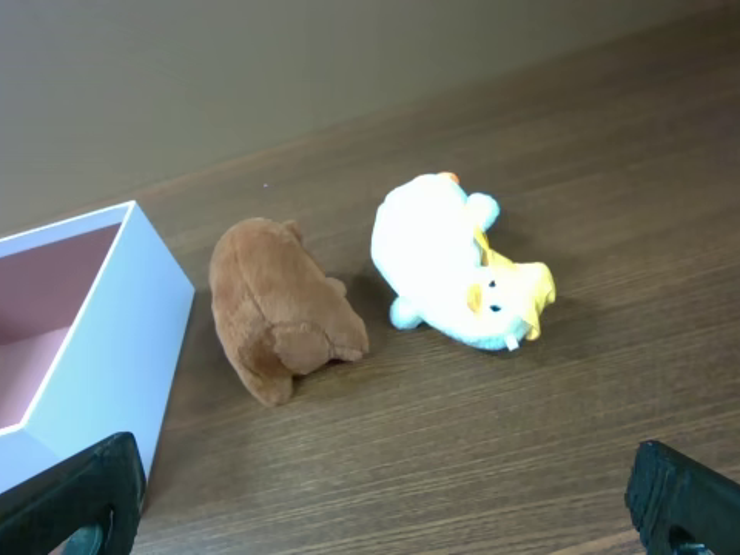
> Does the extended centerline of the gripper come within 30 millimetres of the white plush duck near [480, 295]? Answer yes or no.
no
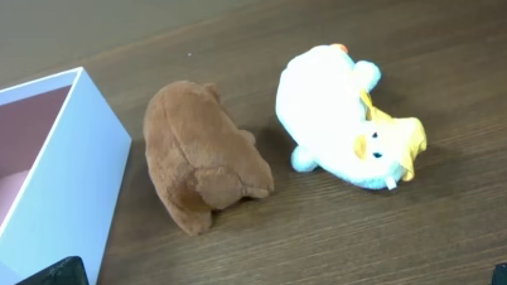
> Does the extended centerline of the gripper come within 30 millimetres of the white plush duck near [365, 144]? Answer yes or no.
no
